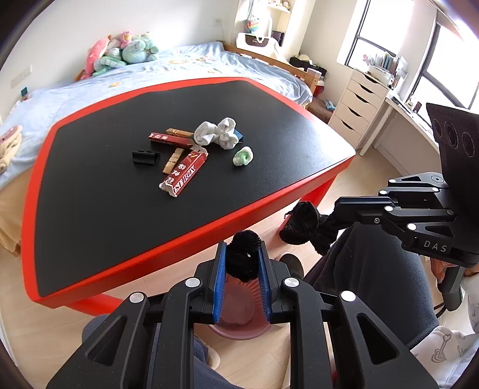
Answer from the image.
Give the depth of the round pink plastic bin relative to the camera.
Answer: roughly 454mm
So which is further, the long red printed carton or the red-rimmed black table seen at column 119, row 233?
Answer: the long red printed carton
The fuzzy black pom-pom ball or the green-and-white wad: which one is nearer the camera?
Answer: the fuzzy black pom-pom ball
What's the minimum gripper opening that fits around the long red printed carton?
Answer: roughly 27mm
